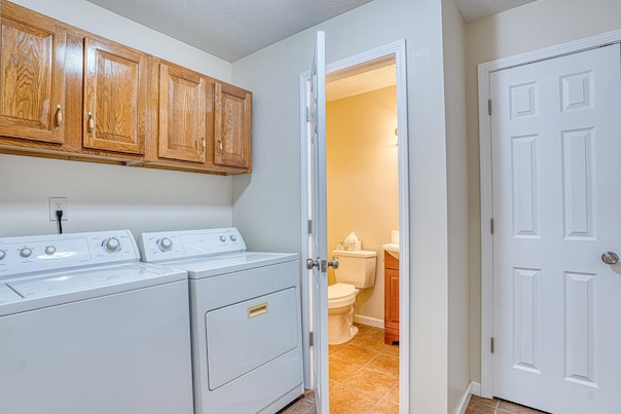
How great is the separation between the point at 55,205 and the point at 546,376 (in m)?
2.89

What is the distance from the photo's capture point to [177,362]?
145cm

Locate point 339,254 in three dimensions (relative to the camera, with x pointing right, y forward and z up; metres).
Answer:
(0.29, 3.25, -0.48)

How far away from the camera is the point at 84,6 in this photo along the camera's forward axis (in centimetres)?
182

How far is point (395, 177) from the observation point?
315cm

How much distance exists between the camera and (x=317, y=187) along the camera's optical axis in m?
1.57

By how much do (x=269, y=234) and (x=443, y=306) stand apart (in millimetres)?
1237

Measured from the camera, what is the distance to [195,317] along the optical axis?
150 cm

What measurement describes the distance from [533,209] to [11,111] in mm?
2660

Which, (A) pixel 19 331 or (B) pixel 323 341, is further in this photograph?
(B) pixel 323 341

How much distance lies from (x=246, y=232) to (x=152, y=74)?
4.02 feet

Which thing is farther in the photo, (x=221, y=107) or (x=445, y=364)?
(x=221, y=107)

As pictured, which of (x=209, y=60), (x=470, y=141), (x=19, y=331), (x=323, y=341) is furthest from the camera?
(x=209, y=60)

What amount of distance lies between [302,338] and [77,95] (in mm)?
1877

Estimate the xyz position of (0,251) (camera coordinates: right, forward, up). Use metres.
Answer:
(-1.35, 1.40, -0.19)

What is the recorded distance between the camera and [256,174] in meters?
2.44

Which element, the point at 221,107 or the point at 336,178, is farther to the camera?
the point at 336,178

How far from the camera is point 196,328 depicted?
59.0 inches

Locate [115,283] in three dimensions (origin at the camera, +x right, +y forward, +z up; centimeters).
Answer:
(-78, 129, -31)

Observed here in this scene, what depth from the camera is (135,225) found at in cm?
205

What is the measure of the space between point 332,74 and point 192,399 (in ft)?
6.37

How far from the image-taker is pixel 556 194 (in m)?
1.82

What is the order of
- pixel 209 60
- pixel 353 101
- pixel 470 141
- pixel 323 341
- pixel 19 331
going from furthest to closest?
pixel 353 101
pixel 209 60
pixel 470 141
pixel 323 341
pixel 19 331
